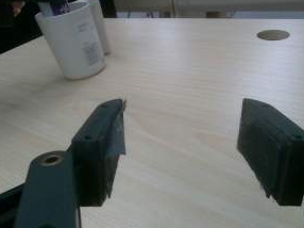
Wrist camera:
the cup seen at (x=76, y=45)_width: 6.9 centimeters
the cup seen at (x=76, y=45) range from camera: 32.1 centimeters
